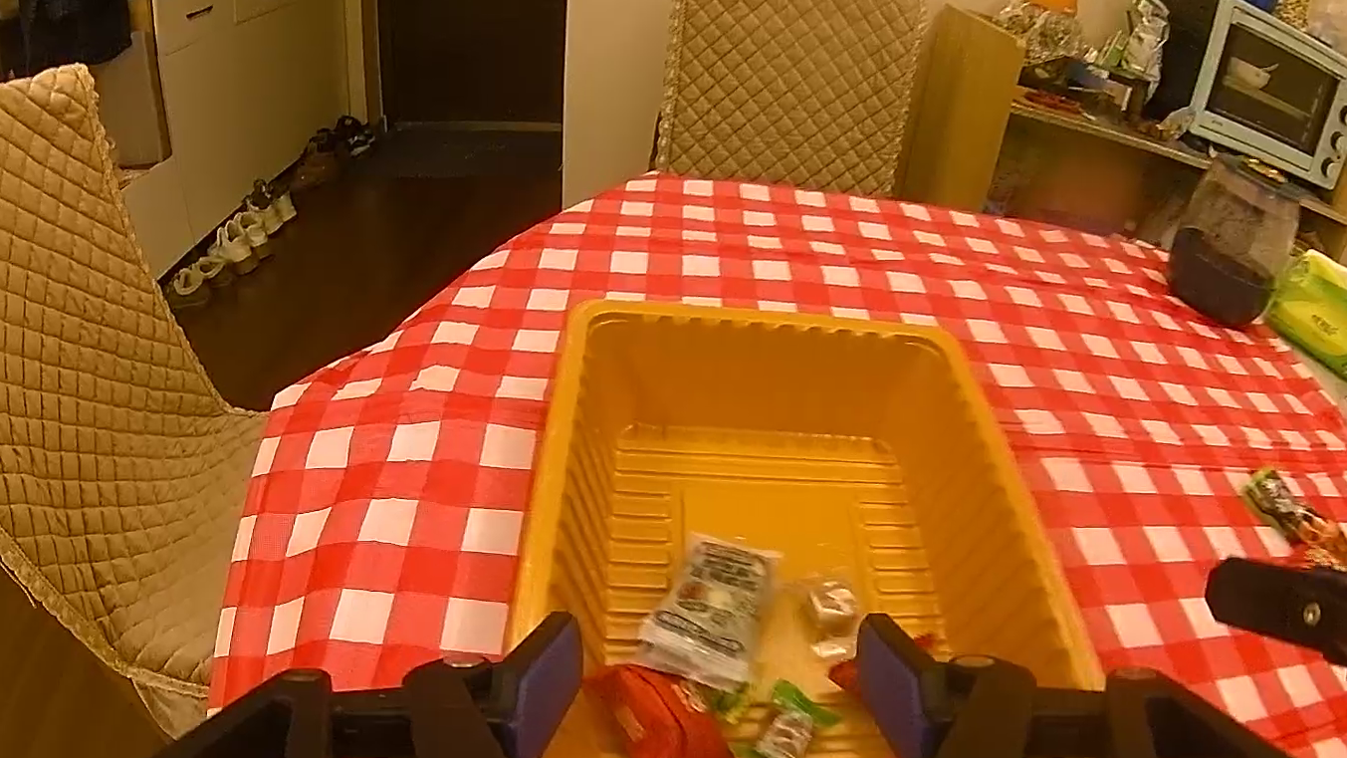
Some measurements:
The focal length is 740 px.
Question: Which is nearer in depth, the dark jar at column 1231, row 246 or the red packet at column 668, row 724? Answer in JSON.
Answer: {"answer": "red packet"}

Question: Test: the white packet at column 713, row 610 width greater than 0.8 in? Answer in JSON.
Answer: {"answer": true}

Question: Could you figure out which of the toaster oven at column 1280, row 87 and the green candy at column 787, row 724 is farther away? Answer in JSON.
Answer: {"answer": "toaster oven"}

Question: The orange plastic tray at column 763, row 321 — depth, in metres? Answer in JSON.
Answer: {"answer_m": 0.397}

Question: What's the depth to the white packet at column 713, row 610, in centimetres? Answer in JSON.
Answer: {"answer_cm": 29.0}

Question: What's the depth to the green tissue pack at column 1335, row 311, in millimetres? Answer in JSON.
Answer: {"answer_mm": 610}

